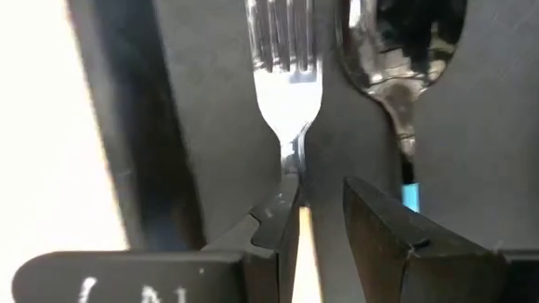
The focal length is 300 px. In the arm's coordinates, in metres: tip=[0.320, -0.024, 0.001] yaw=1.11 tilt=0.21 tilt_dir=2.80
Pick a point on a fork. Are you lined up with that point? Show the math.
Fork: pixel (288, 78)
Where the gripper would land: (319, 185)
Error right in the image ≈ -0.011 m
Error up in the image ≈ 0.040 m
Image right, in the arm's axes = (cos(yaw), sin(yaw)) = (cos(1.11), sin(1.11)) = (0.445, 0.896)
Image up, in the arm's axes = (-sin(yaw), cos(yaw)) = (-0.896, 0.445)
Move = error right × image right + error up × image up = -0.011 × (0.445, 0.896) + 0.040 × (-0.896, 0.445) = (-0.041, 0.008) m
New position = tip + move = (0.320, -0.024) + (-0.041, 0.008) = (0.279, -0.016) m
Length of the move = √((-0.041)² + 0.008²) = 0.042 m
Lined up (within 0.02 m)? 0.042 ≥ 0.02, so no
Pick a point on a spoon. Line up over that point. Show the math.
Spoon: pixel (400, 16)
Where the gripper would land: (319, 185)
Error right in the image ≈ 0.026 m
Error up in the image ≈ 0.060 m
Image right, in the arm's axes = (cos(yaw), sin(yaw)) = (cos(1.11), sin(1.11)) = (0.445, 0.896)
Image up, in the arm's axes = (-sin(yaw), cos(yaw)) = (-0.896, 0.445)
Move = error right × image right + error up × image up = 0.026 × (0.445, 0.896) + 0.060 × (-0.896, 0.445) = (-0.042, 0.050) m
New position = tip + move = (0.320, -0.024) + (-0.042, 0.050) = (0.278, 0.026) m
Length of the move = √((-0.042)² + 0.050²) = 0.065 m
Lined up to begin with (within 0.02 m)? 0.065 ≥ 0.02, so no
